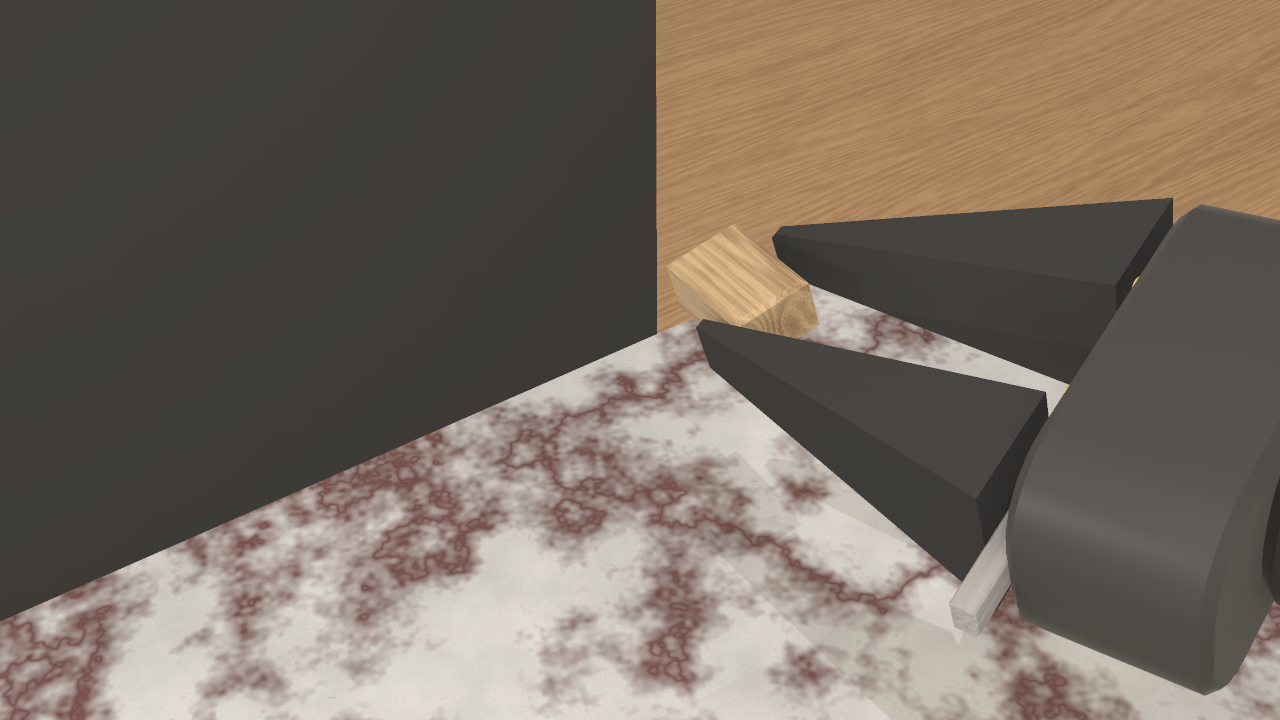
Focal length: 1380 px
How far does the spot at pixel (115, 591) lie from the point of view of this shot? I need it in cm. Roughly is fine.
59 cm.
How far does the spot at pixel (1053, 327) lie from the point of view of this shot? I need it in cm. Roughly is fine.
33 cm.
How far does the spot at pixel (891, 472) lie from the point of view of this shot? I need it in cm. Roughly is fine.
30 cm.
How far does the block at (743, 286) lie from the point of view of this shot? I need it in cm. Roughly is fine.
35 cm.
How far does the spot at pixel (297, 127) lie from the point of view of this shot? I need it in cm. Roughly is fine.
80 cm.
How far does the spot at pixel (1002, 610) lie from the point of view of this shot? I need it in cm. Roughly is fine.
57 cm.
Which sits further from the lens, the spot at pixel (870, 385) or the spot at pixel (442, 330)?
The spot at pixel (442, 330).
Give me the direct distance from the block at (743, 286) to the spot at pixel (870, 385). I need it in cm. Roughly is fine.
6 cm.
